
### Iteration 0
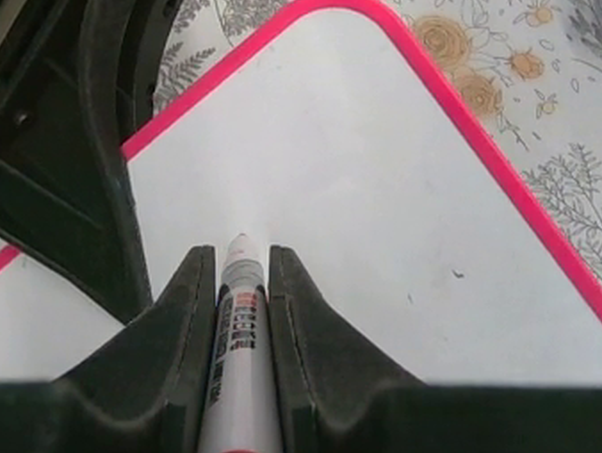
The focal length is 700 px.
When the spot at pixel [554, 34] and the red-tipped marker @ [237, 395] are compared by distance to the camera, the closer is the red-tipped marker @ [237, 395].
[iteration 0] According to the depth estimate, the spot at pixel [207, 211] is 0.233 m from the camera.

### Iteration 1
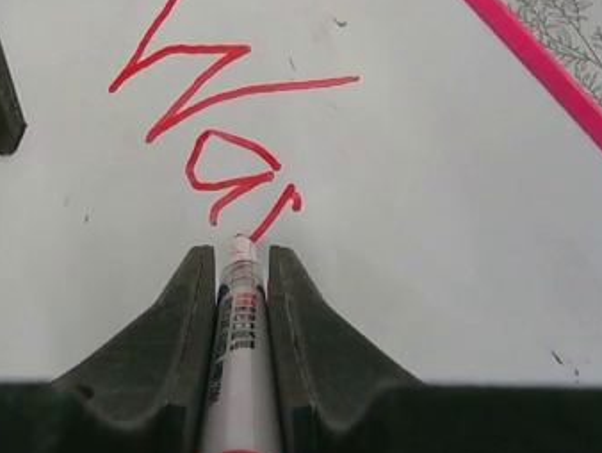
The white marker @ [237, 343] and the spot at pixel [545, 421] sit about 0.076 m from each other.
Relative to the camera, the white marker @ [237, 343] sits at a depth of 0.107 m.

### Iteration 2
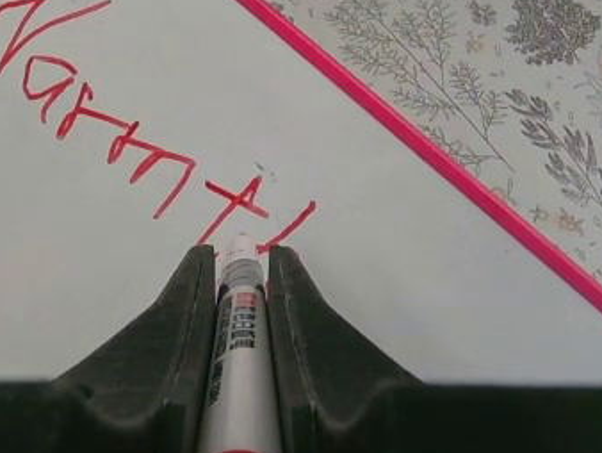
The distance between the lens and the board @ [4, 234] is 0.299 m.
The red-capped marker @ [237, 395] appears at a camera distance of 0.091 m.

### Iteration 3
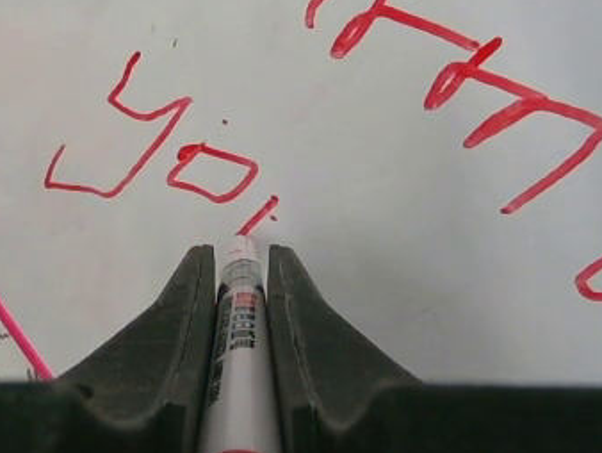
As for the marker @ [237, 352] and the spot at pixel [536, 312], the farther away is the spot at pixel [536, 312].

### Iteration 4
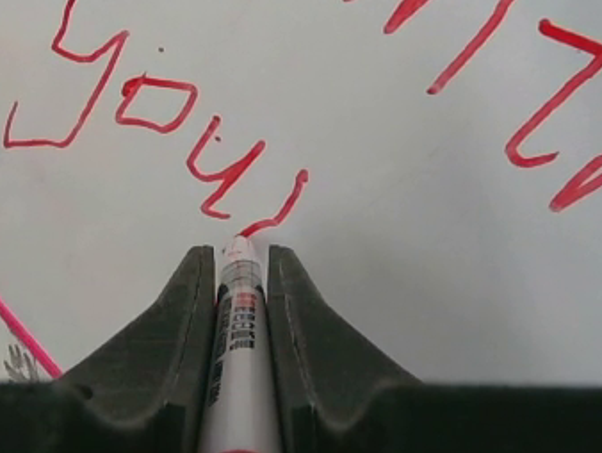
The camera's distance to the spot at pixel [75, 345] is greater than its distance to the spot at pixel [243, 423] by 0.155 m.
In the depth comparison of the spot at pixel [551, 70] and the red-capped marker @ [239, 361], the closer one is the red-capped marker @ [239, 361].
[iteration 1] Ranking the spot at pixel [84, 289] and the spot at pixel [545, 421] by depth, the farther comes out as the spot at pixel [84, 289].

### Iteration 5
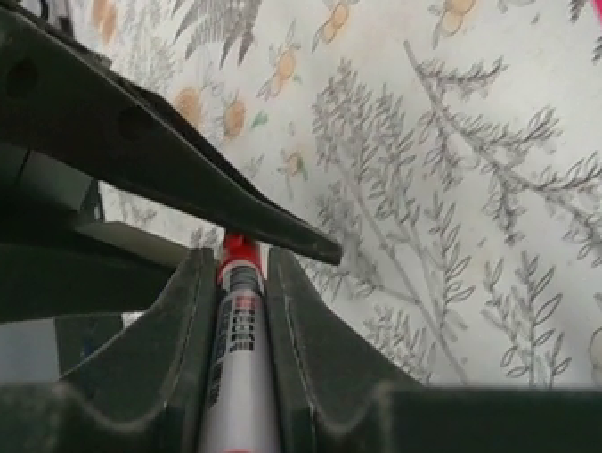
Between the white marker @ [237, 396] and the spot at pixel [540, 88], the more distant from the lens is the spot at pixel [540, 88].
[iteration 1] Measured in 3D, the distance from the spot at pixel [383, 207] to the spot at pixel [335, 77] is 0.036 m.
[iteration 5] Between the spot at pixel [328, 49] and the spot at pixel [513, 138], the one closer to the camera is the spot at pixel [513, 138].
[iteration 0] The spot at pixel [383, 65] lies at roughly 0.210 m from the camera.
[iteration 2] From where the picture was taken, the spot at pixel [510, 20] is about 0.473 m away.
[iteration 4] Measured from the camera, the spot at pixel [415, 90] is 0.159 m away.
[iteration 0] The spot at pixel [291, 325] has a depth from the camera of 0.104 m.
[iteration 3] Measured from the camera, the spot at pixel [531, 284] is 0.160 m away.
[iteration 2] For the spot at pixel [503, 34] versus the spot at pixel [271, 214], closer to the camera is the spot at pixel [271, 214].
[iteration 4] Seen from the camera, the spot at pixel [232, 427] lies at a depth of 0.085 m.
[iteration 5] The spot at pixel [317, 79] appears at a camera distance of 0.263 m.
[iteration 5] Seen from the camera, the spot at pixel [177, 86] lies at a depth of 0.375 m.
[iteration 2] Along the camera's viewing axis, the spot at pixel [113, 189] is 0.276 m out.
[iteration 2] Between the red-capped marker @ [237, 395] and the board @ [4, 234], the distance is 0.241 m.
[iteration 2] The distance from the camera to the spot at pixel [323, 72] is 0.241 m.
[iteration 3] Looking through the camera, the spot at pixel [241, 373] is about 0.097 m away.
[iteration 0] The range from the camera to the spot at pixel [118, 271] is 0.237 m.
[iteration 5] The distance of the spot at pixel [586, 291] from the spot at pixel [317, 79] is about 0.134 m.
